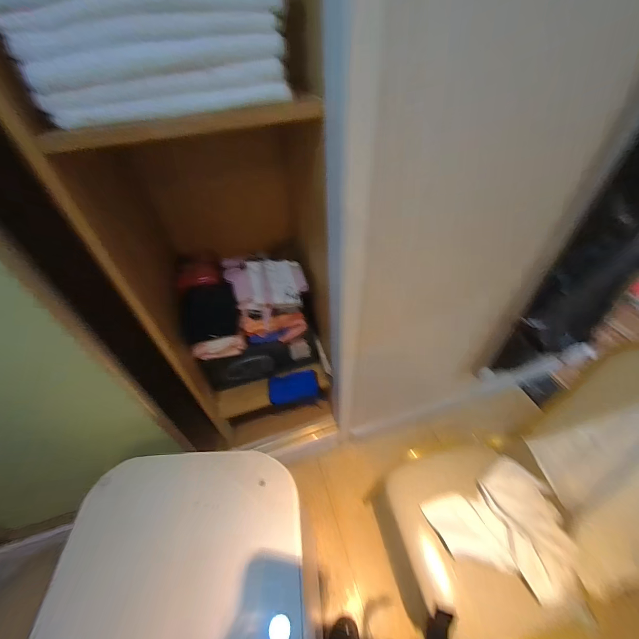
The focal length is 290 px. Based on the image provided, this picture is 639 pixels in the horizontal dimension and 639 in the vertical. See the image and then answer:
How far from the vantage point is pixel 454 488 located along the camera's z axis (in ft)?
2.595

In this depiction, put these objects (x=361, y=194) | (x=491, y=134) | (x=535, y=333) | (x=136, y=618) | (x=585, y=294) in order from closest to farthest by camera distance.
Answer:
(x=361, y=194)
(x=136, y=618)
(x=491, y=134)
(x=585, y=294)
(x=535, y=333)

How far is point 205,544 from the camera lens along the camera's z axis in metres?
0.714

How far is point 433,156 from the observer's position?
33.83 inches

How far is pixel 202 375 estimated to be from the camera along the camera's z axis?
987mm

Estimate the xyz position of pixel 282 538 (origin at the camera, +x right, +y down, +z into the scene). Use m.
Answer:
(-0.086, 0.506, 0.663)

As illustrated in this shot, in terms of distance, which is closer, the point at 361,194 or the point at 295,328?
the point at 361,194

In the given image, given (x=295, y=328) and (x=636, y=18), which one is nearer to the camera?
(x=636, y=18)

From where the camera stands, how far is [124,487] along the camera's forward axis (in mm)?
698

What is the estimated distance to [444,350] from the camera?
3.265ft

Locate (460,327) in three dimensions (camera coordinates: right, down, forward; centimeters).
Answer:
(47.1, 2.6, 96.0)

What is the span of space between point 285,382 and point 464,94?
1.050 m

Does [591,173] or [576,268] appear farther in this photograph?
[576,268]

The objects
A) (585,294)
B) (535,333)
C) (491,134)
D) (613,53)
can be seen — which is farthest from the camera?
(535,333)

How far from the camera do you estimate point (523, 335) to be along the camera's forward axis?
1089 mm

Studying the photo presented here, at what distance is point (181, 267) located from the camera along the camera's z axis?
0.836m

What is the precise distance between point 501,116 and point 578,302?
682 mm

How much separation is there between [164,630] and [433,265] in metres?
1.157

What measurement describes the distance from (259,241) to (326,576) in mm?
1152

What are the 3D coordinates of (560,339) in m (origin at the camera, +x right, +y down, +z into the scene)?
(0.947, 0.079, 1.131)

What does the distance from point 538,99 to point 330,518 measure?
1438mm

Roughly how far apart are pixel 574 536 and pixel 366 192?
94.3 centimetres

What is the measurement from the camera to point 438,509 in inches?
28.81
